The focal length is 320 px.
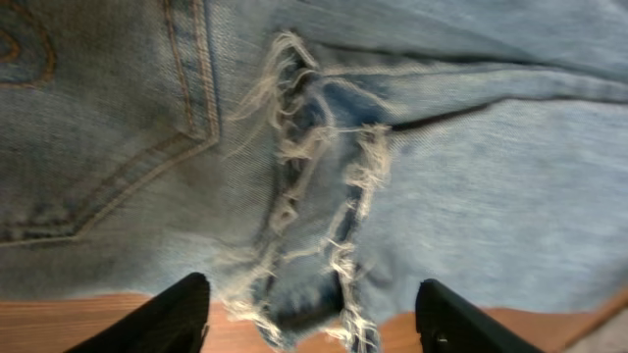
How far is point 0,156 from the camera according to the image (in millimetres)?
98

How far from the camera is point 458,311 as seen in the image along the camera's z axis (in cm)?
7.0

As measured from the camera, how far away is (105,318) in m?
0.196

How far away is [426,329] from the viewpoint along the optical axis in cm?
8.7

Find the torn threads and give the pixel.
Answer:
(286, 213)

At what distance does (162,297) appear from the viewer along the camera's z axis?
0.074 m

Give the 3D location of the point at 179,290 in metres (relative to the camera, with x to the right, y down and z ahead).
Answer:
(-0.033, 0.028, 0.078)

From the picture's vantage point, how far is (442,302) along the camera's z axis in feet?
0.253

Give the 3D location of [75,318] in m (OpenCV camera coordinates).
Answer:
(-0.145, 0.085, 0.190)

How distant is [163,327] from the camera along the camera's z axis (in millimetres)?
68

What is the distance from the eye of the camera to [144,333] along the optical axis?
0.199ft
